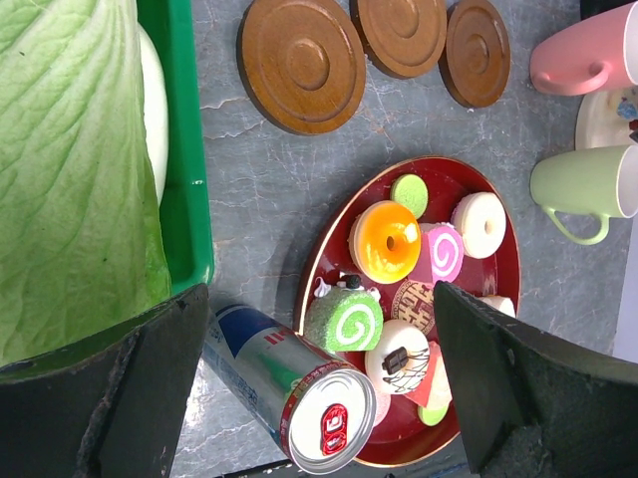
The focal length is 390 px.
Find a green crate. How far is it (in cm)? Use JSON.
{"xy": [166, 20], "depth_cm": 19.4}
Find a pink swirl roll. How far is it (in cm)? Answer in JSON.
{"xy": [440, 263], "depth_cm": 35.9}
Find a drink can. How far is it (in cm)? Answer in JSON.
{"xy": [309, 397], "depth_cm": 17.6}
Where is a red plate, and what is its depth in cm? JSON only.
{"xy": [402, 440], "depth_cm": 40.4}
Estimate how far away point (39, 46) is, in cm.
10.8
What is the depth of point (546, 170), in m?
0.48
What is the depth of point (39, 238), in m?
0.11
